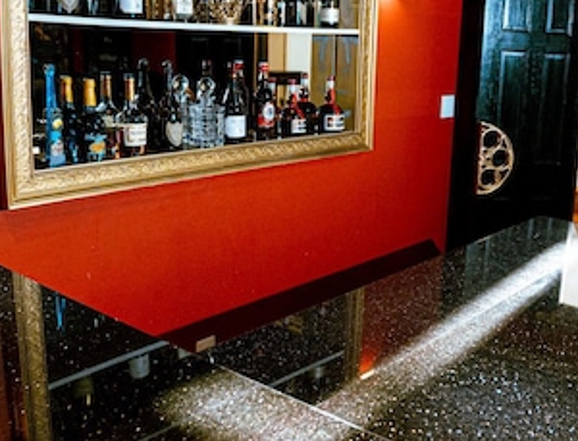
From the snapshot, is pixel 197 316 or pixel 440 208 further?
pixel 440 208

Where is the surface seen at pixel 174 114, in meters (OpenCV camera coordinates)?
(-0.46, -0.43, 3.20)

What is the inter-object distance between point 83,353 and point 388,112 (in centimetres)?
293

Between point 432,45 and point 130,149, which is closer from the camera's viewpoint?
point 130,149

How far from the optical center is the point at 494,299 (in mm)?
2005

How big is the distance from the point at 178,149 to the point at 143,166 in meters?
0.25

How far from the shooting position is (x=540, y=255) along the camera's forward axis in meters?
2.44

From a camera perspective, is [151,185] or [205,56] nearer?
[151,185]

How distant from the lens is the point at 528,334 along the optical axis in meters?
1.74

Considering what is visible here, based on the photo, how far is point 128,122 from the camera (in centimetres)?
293

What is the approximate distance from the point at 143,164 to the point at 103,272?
42cm

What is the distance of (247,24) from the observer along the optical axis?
3.56 meters

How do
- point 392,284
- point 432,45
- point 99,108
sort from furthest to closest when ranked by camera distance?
point 432,45, point 99,108, point 392,284

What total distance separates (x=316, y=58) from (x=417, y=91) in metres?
0.72

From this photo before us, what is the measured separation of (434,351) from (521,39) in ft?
11.2

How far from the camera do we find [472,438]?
125 cm

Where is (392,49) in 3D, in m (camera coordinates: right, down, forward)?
(0.55, -0.91, 4.10)

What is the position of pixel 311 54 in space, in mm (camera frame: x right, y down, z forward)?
(115, -846, 3961)

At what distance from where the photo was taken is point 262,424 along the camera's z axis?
47.9 inches

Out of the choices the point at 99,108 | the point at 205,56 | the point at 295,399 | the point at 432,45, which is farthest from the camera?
the point at 432,45

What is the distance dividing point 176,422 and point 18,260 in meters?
1.55

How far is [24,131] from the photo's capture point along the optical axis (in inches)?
97.0

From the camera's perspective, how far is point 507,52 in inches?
179
